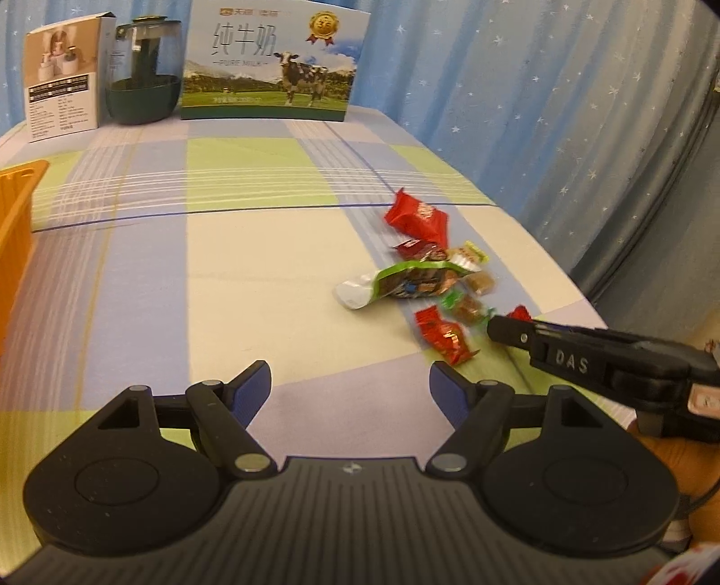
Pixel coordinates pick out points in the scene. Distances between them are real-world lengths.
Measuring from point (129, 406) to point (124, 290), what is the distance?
0.502 feet

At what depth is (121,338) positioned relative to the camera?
0.169 meters

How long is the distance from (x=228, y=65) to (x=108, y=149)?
0.210 meters

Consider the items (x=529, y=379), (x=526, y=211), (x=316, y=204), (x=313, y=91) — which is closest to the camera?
(x=529, y=379)

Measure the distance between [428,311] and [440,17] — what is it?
69.9 centimetres

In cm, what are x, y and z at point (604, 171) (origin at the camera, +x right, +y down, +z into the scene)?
(77.0, -34.5, 76.9)

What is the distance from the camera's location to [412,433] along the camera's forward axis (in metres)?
0.176

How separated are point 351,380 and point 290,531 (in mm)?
153

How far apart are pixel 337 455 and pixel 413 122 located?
76.3 cm

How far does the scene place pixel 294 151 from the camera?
398 millimetres

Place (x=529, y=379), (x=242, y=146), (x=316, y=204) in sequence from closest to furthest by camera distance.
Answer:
(x=529, y=379), (x=316, y=204), (x=242, y=146)

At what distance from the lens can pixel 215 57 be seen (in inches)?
14.78

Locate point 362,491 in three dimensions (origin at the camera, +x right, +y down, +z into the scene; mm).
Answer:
(2, 37, 53)

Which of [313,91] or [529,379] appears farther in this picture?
[313,91]

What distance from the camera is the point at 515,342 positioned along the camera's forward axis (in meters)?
0.203

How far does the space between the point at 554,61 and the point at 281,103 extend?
734mm

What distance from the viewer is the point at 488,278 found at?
283 mm

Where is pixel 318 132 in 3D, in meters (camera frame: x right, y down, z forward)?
(-0.050, -0.228, 0.466)

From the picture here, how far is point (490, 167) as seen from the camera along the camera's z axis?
2.787 feet

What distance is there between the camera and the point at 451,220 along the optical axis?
361mm

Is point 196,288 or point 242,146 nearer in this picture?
point 196,288

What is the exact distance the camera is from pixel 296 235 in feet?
0.916

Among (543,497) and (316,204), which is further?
(316,204)
